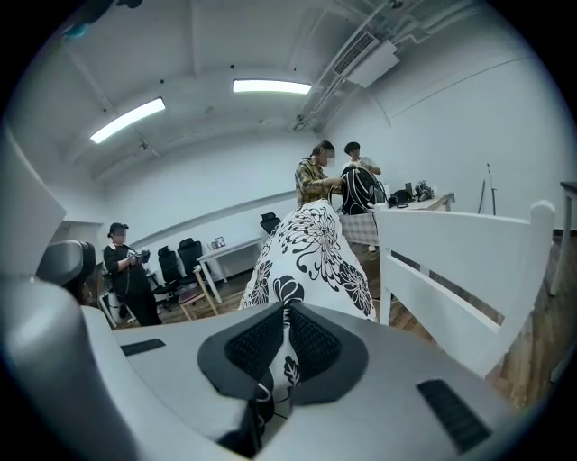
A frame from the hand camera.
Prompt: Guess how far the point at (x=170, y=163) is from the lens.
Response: About 2.053 m.

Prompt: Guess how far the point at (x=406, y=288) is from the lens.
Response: About 0.241 m.

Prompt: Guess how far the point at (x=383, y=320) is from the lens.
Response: About 0.361 m.

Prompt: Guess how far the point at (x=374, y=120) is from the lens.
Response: About 1.930 m.

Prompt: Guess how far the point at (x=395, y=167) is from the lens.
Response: About 2.015 m.

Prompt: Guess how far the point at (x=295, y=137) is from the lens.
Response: About 3.028 m.

